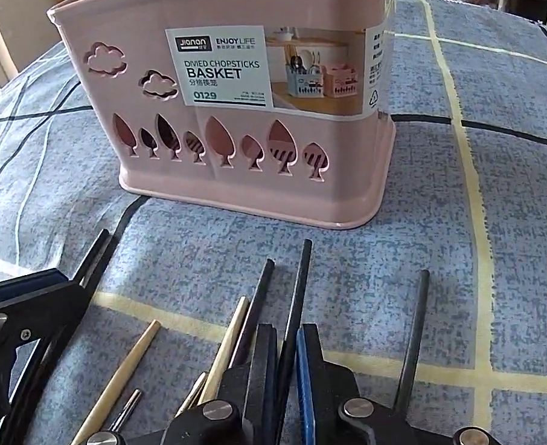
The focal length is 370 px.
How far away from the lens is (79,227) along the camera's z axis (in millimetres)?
181

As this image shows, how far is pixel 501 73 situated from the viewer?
243 mm

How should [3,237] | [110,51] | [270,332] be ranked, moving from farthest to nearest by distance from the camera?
1. [3,237]
2. [110,51]
3. [270,332]

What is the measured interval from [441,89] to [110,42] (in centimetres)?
20.8

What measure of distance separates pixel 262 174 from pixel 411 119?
108 mm

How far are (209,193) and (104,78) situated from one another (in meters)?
0.075

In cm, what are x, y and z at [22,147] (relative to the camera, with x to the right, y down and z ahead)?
(-21.3, -6.7, 25.9)

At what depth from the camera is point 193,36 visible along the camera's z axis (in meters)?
0.117

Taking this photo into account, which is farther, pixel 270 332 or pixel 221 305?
pixel 221 305

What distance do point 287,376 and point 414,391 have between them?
4.3 cm

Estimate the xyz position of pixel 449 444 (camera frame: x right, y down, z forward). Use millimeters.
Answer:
(37, 46, 61)

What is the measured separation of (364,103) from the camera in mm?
122

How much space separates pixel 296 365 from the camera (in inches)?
4.25

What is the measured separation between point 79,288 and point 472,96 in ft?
0.860

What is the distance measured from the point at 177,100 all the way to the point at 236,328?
0.093 metres

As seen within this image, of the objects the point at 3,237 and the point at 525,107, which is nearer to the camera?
the point at 3,237

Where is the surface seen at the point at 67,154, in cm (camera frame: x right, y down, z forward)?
(-14.8, -5.1, 23.6)

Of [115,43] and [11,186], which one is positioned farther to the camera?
[11,186]

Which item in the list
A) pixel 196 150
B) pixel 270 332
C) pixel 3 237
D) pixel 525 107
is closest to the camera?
pixel 270 332

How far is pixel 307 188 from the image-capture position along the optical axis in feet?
0.515

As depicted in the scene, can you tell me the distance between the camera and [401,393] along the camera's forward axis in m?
0.107

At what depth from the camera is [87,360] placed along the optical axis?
0.130 metres

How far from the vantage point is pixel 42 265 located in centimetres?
16.9
